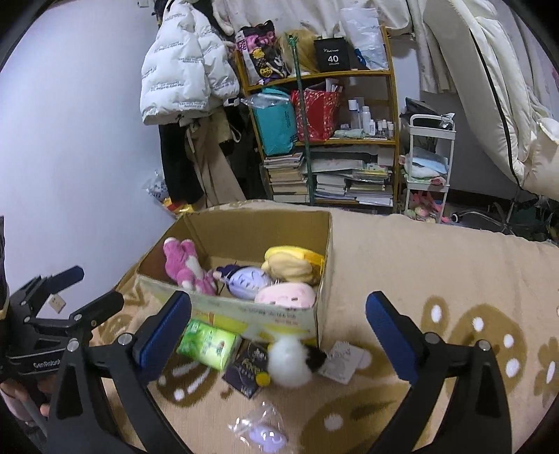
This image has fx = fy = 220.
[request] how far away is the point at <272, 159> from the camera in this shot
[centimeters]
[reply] About 104.4 centimeters.
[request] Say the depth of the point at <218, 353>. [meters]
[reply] About 0.228 meters.
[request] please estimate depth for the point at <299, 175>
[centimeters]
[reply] About 106.8 centimeters.
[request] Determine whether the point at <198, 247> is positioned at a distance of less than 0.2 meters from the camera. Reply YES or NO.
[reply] NO.
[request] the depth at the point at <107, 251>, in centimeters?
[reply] About 91.2 centimeters.
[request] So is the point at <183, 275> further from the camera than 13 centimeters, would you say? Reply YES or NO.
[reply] YES.
